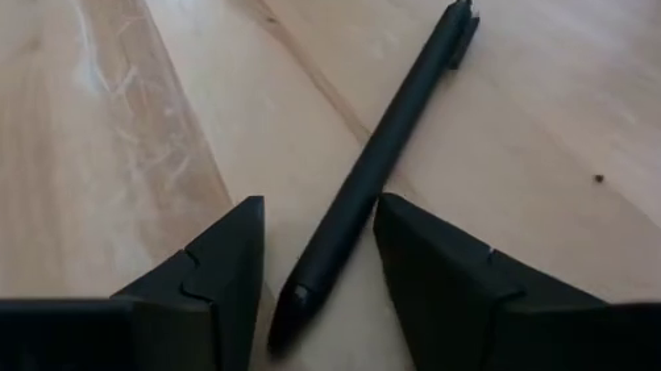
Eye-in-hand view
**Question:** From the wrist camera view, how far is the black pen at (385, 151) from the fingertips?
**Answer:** 22 mm.

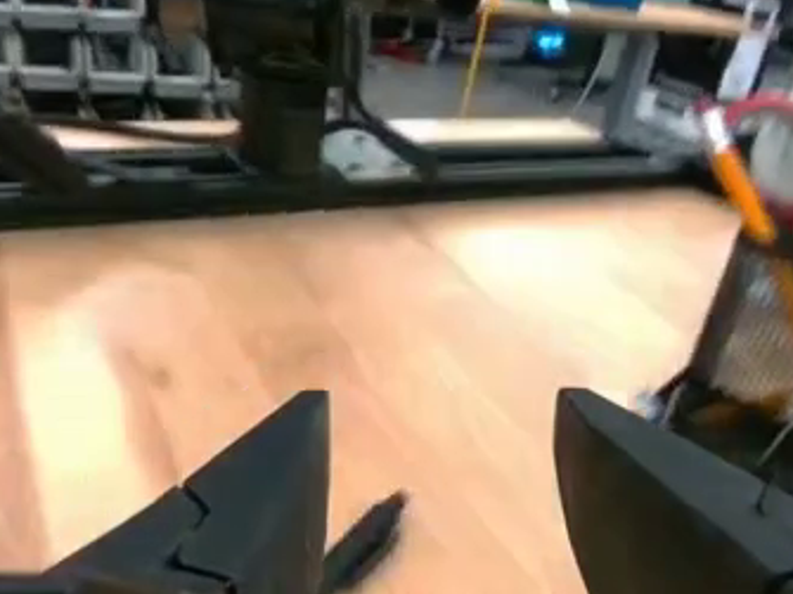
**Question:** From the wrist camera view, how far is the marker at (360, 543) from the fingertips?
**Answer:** 154 mm.

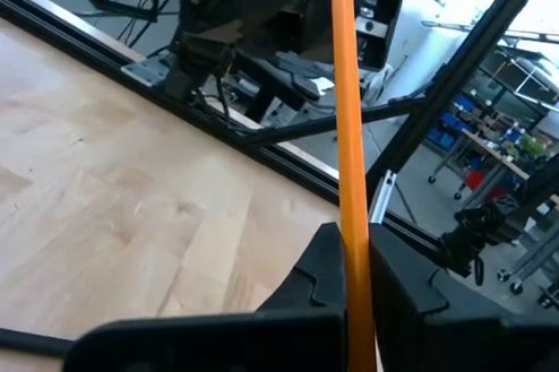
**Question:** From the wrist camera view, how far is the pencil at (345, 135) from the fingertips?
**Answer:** 34 mm.

